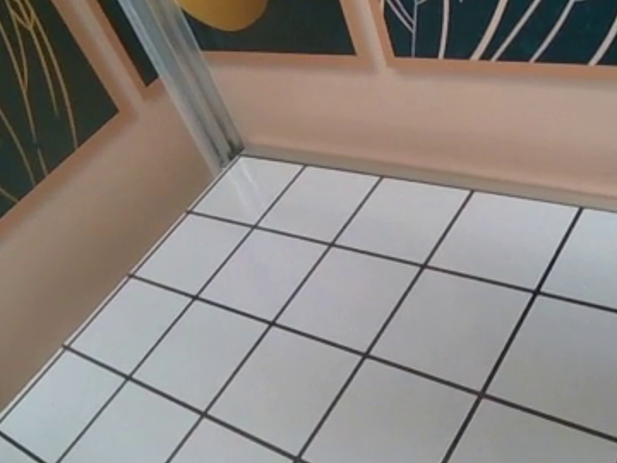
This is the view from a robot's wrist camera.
What depth would a depth sensor at the camera report for the point at (547, 230)? Roughly is fine.
Answer: 566 mm
How far does the camera sit from the point at (521, 347)? Roughly is fine.
Answer: 491 mm
am i right that the point at (585, 60) is further from camera than the point at (17, 143)
Answer: no
What distance is there between the point at (527, 210) and the point at (547, 230)? Roughly is fine.
Answer: 32 mm
Judging from the image, how far is the point at (28, 438) from the point at (17, 143)? Roughly is fine.
Answer: 286 mm
How far is the point at (480, 230) from where the picture was taken? Roughly is fine.
Answer: 592 mm
Where along the depth axis is the point at (28, 438), counting from the camera? Roughly is fine.
Answer: 591 mm
